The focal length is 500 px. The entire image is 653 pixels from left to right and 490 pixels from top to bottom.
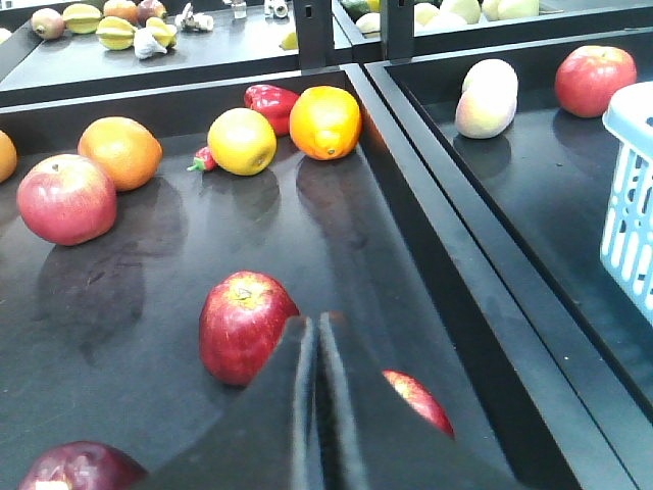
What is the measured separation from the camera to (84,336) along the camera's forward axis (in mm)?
447

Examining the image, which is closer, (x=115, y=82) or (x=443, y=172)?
(x=443, y=172)

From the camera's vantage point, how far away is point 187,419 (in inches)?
14.48

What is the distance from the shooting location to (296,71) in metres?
0.776

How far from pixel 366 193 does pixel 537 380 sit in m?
0.341

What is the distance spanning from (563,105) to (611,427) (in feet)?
1.824

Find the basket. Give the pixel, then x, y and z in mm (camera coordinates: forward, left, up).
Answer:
[635,195], at (381, -243, 21)

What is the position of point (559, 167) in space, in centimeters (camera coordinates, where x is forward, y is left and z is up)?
(60.1, -29.3, 6.6)

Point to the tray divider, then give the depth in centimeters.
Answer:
(464, 265), 37.1 centimeters

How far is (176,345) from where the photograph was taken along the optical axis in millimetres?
428

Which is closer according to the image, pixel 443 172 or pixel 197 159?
pixel 443 172

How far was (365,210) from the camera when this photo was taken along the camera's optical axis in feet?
1.859

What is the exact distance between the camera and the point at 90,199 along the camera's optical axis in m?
0.530

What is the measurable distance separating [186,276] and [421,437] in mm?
455

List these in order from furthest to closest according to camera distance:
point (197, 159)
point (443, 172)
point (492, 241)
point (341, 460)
1. point (197, 159)
2. point (443, 172)
3. point (492, 241)
4. point (341, 460)

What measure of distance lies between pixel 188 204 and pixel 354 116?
0.234 meters

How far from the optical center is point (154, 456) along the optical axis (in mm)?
346

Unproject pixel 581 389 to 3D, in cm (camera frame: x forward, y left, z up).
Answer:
(27.9, -14.8, -9.1)

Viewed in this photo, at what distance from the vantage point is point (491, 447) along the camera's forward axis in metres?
0.330
